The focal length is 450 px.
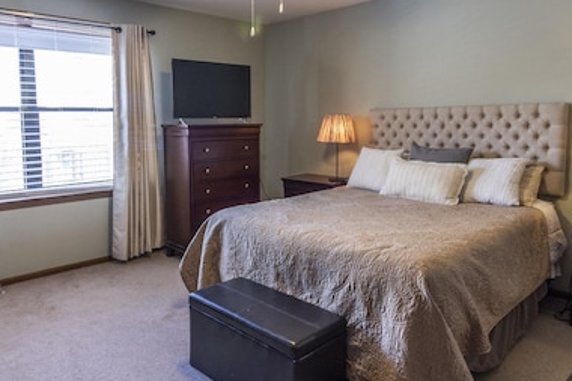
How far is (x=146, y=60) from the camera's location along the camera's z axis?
430cm

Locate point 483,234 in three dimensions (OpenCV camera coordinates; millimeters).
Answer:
(1081, 235, 2613)

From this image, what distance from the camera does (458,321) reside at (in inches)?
84.7

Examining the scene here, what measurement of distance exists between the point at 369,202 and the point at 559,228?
4.40 ft

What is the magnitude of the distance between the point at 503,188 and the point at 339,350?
1.87 m

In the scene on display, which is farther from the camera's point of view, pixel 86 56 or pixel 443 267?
pixel 86 56

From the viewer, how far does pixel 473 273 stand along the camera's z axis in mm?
2343

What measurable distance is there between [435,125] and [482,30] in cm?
85

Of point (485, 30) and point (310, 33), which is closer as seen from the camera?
point (485, 30)

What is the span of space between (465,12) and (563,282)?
89.4 inches

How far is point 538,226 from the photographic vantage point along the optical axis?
3137mm

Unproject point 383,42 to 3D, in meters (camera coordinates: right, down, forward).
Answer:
(0.93, -1.45, 4.45)

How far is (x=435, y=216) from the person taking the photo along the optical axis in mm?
3022

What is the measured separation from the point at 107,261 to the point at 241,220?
212 centimetres

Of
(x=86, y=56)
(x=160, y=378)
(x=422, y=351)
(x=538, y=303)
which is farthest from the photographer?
(x=86, y=56)

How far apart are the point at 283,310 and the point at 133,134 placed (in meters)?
2.75

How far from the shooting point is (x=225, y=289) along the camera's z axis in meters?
2.52

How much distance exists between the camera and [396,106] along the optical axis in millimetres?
4448

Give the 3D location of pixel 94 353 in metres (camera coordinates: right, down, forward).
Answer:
(-1.16, 0.98, 2.70)

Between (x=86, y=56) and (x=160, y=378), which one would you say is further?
(x=86, y=56)

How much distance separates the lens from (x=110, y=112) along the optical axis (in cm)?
427

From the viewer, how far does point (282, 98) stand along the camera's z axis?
5.49 metres

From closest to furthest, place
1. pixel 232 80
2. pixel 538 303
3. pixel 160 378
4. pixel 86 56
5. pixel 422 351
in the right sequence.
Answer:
pixel 422 351 < pixel 160 378 < pixel 538 303 < pixel 86 56 < pixel 232 80
